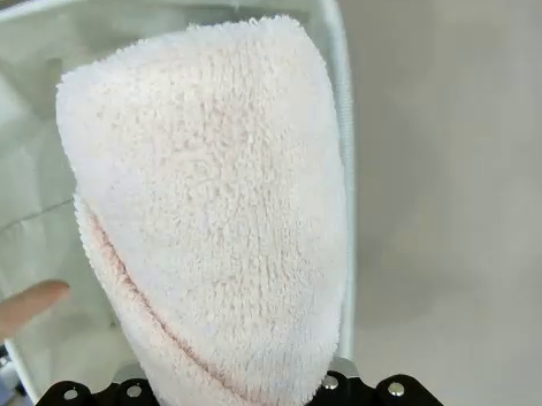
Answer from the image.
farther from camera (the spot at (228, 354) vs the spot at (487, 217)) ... The spot at (487, 217).
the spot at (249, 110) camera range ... 8.4 cm.
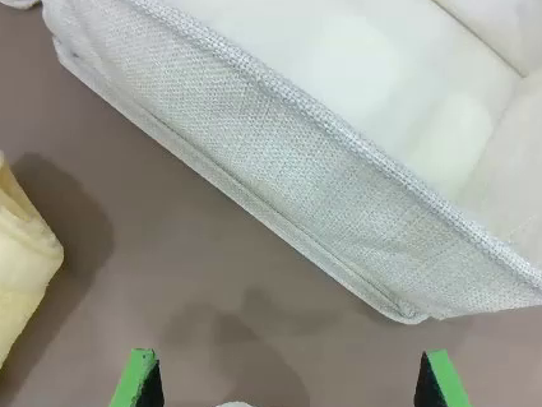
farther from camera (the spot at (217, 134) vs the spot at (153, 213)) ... The spot at (153, 213).
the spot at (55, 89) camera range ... 25.0 cm.
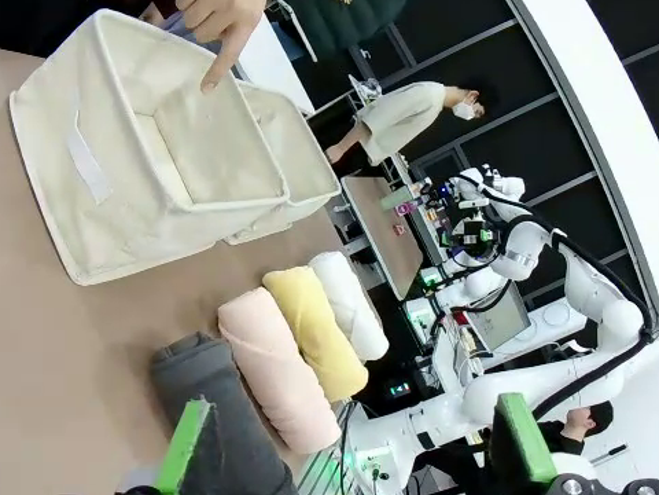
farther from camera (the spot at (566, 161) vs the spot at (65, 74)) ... The spot at (566, 161).
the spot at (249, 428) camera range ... 43.9 cm.
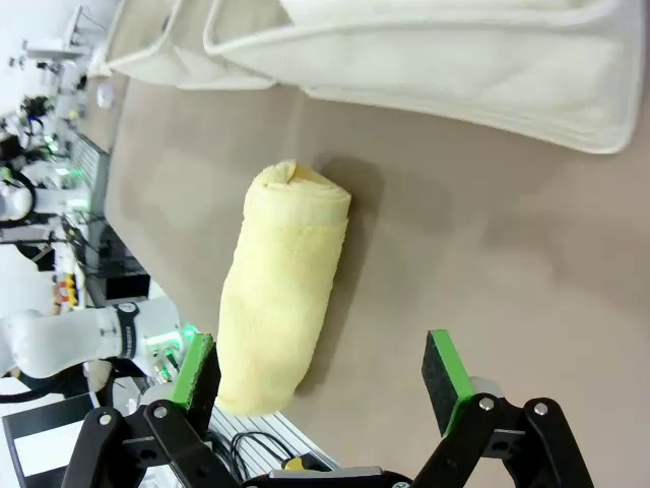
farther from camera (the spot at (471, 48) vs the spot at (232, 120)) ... The spot at (232, 120).
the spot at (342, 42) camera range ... 16.0 cm.
